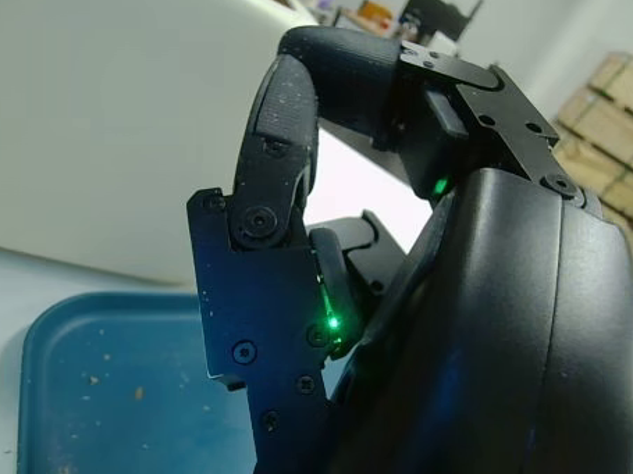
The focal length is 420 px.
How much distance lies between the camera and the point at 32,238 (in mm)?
235

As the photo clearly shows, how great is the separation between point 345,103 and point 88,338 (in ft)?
0.59

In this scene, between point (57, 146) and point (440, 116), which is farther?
point (57, 146)

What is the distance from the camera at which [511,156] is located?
88 mm

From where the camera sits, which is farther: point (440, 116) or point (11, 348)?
point (11, 348)

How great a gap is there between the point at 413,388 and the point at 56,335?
0.21 meters

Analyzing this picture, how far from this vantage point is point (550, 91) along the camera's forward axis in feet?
9.49

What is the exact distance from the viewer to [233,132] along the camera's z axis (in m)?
0.21

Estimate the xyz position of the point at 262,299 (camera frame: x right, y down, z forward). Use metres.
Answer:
(-0.010, 0.011, 0.074)

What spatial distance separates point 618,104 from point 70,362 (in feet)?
10.53

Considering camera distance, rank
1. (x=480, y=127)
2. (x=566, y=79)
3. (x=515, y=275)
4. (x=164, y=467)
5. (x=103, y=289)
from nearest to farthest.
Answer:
(x=515, y=275), (x=480, y=127), (x=164, y=467), (x=103, y=289), (x=566, y=79)

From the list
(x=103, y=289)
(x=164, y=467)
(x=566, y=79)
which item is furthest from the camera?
(x=566, y=79)

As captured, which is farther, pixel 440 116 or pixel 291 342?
pixel 440 116

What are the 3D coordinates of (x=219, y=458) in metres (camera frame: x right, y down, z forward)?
(-0.045, 0.103, 0.192)

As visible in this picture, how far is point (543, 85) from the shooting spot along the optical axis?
290.5 centimetres

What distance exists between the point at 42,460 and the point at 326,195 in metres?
0.34

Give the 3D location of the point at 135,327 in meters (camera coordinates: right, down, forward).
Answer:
(-0.096, 0.049, 0.228)

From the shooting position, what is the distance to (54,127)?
20.5 centimetres

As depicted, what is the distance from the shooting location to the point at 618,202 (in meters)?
2.72

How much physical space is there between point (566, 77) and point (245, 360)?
11.209 ft

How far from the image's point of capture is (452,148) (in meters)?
0.10

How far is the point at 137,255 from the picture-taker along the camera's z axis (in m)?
0.25

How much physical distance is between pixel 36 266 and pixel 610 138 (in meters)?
3.21
